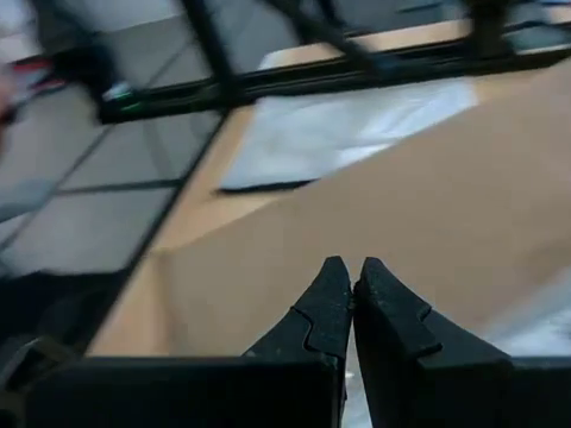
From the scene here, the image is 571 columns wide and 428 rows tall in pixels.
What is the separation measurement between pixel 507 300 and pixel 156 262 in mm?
316

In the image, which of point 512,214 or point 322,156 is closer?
point 512,214

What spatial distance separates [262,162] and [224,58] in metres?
0.209

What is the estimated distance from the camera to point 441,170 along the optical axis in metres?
0.336

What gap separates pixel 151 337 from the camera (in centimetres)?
33.6

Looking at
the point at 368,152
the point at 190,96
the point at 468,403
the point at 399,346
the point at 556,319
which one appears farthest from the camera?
the point at 190,96

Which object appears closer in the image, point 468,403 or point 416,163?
point 468,403

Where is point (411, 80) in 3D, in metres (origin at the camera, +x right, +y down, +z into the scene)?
(0.162, -0.173, 0.488)

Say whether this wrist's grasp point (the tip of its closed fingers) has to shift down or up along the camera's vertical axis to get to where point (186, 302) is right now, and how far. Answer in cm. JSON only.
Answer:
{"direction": "down", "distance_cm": 6.0}

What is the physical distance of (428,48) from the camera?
20.26 inches

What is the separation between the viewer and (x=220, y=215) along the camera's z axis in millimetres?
418

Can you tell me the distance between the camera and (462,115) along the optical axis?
0.361 meters

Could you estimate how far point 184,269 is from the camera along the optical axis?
14.93 inches

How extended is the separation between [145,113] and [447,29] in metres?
0.501

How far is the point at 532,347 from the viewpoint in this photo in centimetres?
23.0

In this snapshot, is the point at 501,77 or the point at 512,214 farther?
the point at 501,77

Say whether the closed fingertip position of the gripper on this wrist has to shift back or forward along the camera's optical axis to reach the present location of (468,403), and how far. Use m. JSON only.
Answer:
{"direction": "back", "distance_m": 0.068}

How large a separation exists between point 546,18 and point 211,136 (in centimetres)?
45.7

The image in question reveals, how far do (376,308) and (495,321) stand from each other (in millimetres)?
220

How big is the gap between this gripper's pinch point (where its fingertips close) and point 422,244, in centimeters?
21.7

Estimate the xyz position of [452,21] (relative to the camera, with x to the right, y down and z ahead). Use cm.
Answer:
(25.4, -29.2, 56.5)

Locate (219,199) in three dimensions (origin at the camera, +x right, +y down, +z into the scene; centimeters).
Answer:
(-7.2, -1.7, 44.0)

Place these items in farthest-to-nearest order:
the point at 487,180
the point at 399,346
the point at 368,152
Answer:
the point at 368,152, the point at 487,180, the point at 399,346

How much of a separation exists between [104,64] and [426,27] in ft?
1.682

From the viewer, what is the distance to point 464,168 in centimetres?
33.0

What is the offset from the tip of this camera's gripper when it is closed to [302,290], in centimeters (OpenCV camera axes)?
(-0.5, 4.5, 21.0)

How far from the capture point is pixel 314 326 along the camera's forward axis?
0.067 meters
